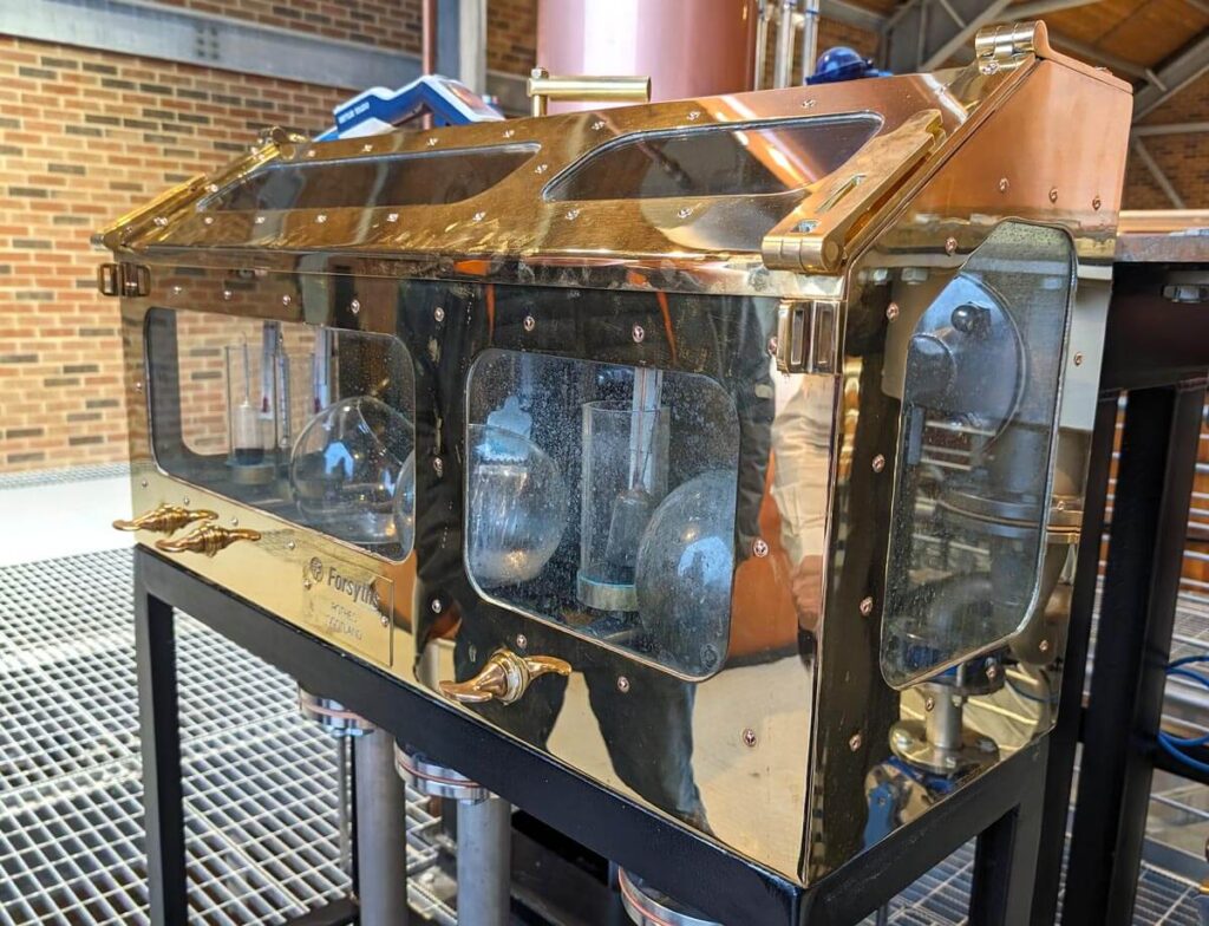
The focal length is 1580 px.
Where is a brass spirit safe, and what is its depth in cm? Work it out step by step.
Pixel: (660, 424)
Edge pixels: (131, 396), (1080, 447)
Span in pixels = √((1080 - 131)² + (447 - 396)²) = 950 px
Physical span ≈ 100.9 cm
Depth = focal length · physical span / span in pixels = 1580 · 100.9 / 950 = 167.8 cm
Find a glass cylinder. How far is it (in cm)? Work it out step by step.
Pixel: (618, 496)
Edge pixels: (603, 610), (631, 404)
Span in pixels = √((631 - 603)² + (610 - 404)²) = 208 px
Physical span ≈ 22.6 cm
Depth = focal length · physical span / span in pixels = 1580 · 22.6 / 208 = 171.7 cm
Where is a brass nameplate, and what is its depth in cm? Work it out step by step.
Pixel: (348, 606)
Edge pixels: (307, 561), (390, 664)
Span in pixels = √((390 - 307)² + (664 - 561)²) = 132 px
Physical span ≈ 16.6 cm
Depth = focal length · physical span / span in pixels = 1580 · 16.6 / 132 = 198.7 cm
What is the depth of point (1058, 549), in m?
1.740
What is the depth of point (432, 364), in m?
1.780
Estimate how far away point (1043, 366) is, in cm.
172.2
